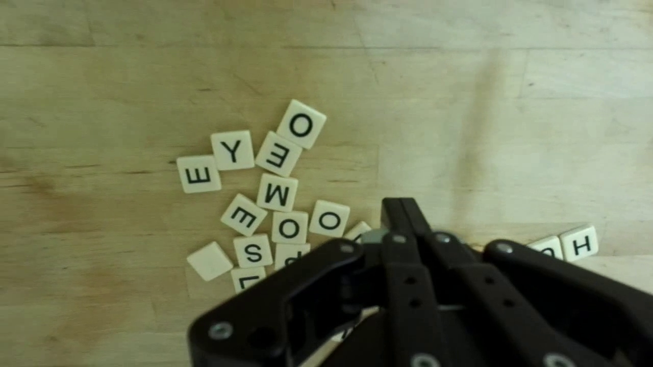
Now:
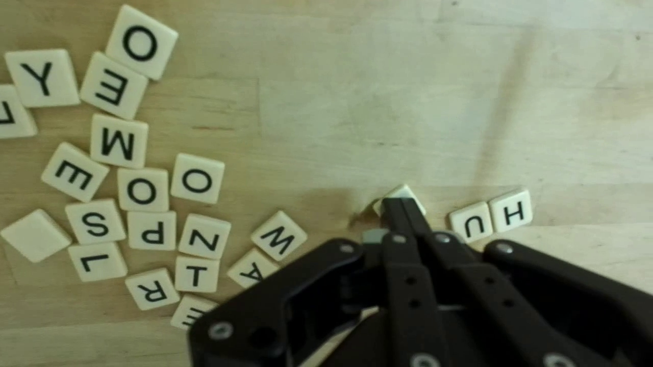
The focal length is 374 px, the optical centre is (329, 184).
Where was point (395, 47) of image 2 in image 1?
[483, 118]
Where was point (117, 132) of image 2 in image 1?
[277, 186]
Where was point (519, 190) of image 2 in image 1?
[585, 226]
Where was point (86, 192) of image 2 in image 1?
[250, 229]
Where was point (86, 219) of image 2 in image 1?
[248, 249]
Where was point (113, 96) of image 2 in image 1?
[278, 161]
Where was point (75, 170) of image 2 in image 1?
[245, 213]
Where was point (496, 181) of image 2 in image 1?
[565, 218]
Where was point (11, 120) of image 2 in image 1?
[208, 179]
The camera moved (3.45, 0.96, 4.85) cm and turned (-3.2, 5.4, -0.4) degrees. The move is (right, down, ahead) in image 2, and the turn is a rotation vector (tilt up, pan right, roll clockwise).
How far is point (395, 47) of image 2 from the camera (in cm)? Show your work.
Same point in image 1: (483, 118)
Lens distortion: small
Corrected for the turn = (483, 118) rotated by (3.2, -5.4, 0.4) degrees = (445, 100)
Parallax in y = 100 − 47 = 53 px
Pixels from centre = 100 − 184 = -84 px
Depth = (focal length × move down − pixels from centre × move ahead) / parallax = (374 × 0.96 − (-84) × 4.85) / 53 = (359.04 − (-407.4)) / 53 = 766.44 / 53 = 14.5 cm
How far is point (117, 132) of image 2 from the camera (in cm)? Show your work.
Same point in image 1: (277, 186)
Lens distortion: small
Corrected for the turn = (277, 186) rotated by (3.2, -5.4, 0.4) degrees = (240, 164)
Parallax in x = 240 − 117 = 123 px
Pixels from centre = 240 − 329 = -89 px
Depth = (focal length × move right − pixels from centre × move ahead) / parallax = (374 × 3.45 − (-89) × 4.85) / 123 = (1290.3 − (-431.65)) / 123 = 1721.95 / 123 = 14.0 cm
